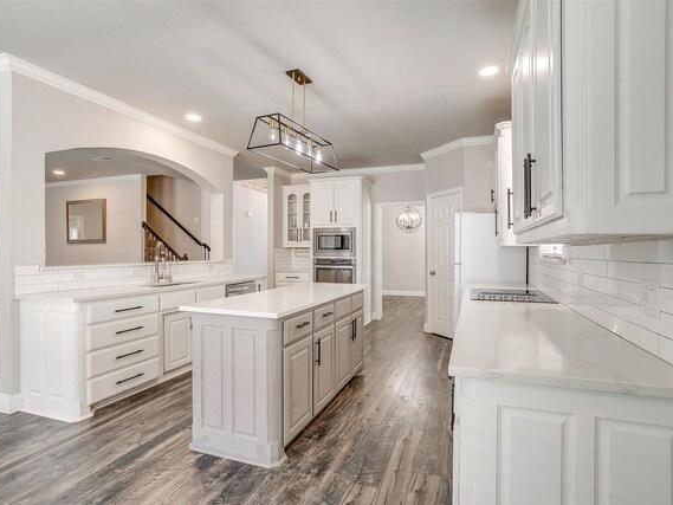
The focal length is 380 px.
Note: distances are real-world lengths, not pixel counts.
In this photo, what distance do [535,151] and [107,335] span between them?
309cm

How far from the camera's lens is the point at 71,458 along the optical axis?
2232 millimetres

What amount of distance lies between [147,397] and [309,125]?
10.3 ft

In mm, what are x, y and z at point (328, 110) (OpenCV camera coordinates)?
(-81, -1432, 3805)

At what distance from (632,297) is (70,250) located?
9.08 metres

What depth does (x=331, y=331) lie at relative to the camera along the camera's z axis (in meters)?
2.86

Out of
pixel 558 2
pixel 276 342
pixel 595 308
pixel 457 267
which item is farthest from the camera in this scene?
pixel 457 267

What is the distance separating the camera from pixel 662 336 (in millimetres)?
1177

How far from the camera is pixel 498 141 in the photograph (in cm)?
303

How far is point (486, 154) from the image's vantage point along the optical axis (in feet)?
15.4

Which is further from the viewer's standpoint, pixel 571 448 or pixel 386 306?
pixel 386 306

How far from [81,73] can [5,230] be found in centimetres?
134

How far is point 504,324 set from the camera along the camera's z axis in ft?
5.83

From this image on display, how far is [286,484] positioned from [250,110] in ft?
10.7

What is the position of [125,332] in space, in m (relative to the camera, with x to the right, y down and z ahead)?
(-1.69, 0.65, 3.07)

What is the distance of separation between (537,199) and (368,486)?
1626mm

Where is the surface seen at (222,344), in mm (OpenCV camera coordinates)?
(-664, 541, 2223)

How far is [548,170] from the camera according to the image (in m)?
1.21

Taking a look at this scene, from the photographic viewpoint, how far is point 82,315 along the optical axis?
274 cm

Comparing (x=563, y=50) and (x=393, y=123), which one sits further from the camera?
(x=393, y=123)

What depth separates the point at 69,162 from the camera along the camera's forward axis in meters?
6.16

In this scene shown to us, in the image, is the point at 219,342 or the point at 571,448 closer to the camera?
the point at 571,448

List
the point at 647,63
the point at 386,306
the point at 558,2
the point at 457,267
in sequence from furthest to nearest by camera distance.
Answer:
1. the point at 386,306
2. the point at 457,267
3. the point at 558,2
4. the point at 647,63
